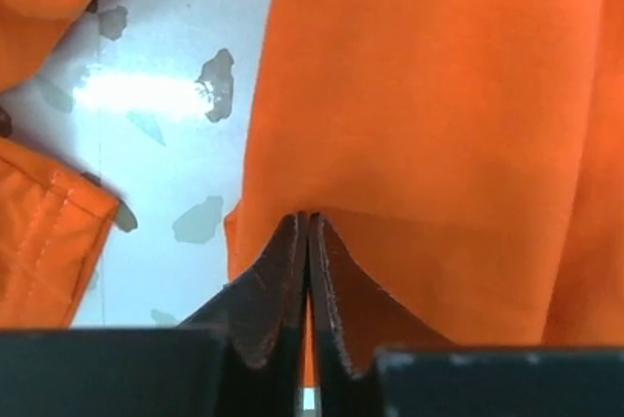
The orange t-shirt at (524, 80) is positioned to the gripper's right.
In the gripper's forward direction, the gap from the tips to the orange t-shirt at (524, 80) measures 0.4 in.
